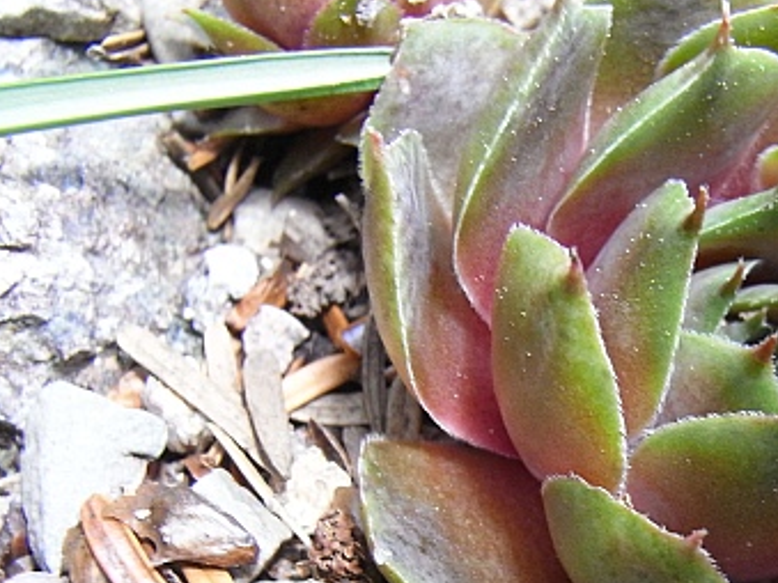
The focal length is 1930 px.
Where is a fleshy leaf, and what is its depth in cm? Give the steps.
Pixel: (425, 294)
Endpoints: (372, 131), (476, 446)
Span in the image = √((476 - 372)² + (446 - 131)²) = 332 px
Actual span ≈ 3.4 cm
Depth = focal length × actual span / span in the image = 1930 × 3.4 / 332 = 19.8 cm
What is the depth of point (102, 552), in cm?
20.6
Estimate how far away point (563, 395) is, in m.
0.190
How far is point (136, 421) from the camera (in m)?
0.218
